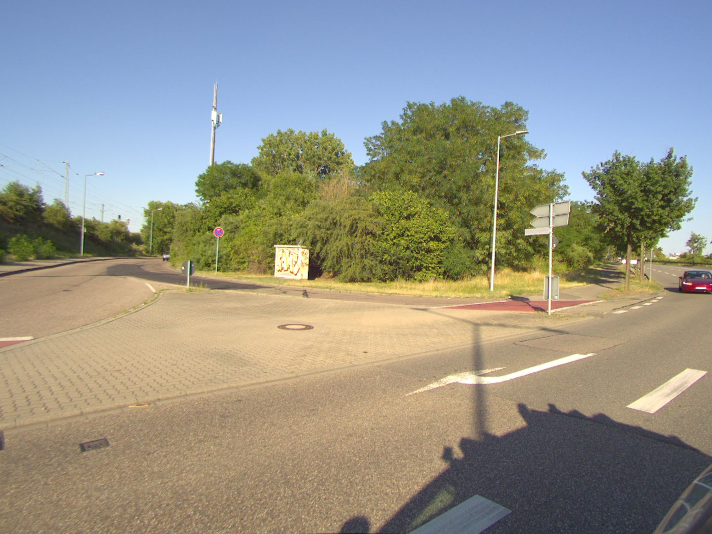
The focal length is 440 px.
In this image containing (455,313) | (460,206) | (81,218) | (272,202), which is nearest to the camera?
(455,313)

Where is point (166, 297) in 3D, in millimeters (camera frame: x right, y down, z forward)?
(-5918, 931, 13768)

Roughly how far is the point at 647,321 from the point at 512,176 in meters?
21.0

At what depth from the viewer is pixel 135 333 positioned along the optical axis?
803 centimetres

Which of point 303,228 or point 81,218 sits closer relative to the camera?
point 303,228

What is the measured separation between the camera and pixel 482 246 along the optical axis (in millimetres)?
32111

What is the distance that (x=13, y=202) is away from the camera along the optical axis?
143 ft

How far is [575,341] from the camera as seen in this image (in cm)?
885

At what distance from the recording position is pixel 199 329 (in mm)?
8689

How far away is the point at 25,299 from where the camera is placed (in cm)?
1183

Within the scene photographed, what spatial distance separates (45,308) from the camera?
10431 millimetres

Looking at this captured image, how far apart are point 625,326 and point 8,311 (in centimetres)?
1458

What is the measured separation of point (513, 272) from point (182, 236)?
92.1 feet

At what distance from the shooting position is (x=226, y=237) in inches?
1313

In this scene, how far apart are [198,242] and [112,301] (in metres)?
24.8

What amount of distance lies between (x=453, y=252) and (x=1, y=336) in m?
23.6

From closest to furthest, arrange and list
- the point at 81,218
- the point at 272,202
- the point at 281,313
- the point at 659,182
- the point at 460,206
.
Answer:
1. the point at 281,313
2. the point at 659,182
3. the point at 460,206
4. the point at 272,202
5. the point at 81,218

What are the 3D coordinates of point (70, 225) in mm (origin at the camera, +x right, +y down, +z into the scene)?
(-39941, -5588, 61509)

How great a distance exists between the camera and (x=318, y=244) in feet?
88.3

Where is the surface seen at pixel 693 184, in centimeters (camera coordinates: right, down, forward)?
(1957, -458, 2572)

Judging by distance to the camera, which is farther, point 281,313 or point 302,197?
point 302,197

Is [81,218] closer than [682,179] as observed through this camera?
No

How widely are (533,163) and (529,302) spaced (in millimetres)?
23418
